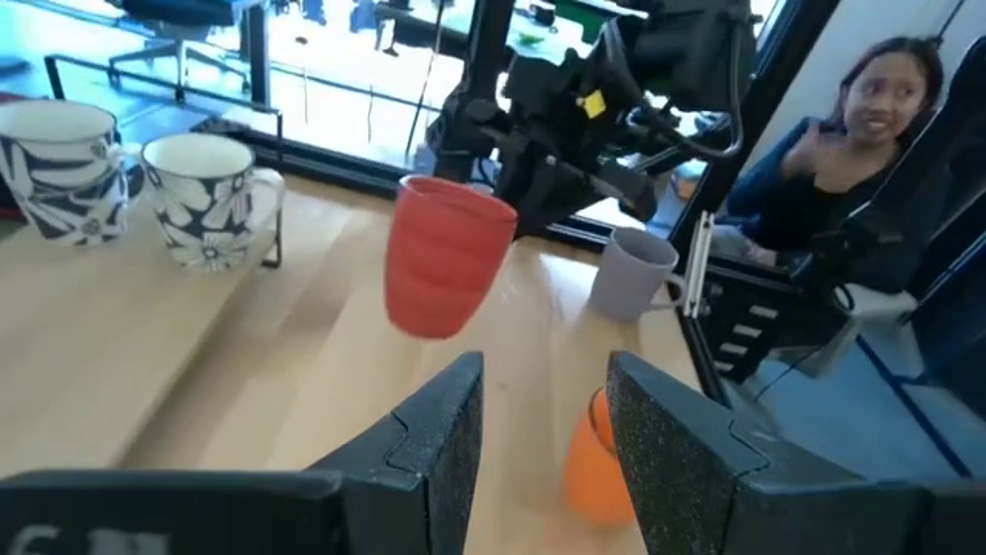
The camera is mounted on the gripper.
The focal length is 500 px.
(1) Which side of the flowered mug seen at (207, 179), right or left in the camera view, faces away from the red mug seen at (453, 228)?
Solution: left
(2) In the camera image, which one lacks the other on its right side: the red mug seen at (453, 228) or the blue mug seen at (63, 154)?
Solution: the red mug
(3) Sliding the flowered mug seen at (207, 179) straight sideways out of the frame, which way is the shorter trip, right or left?
Solution: left
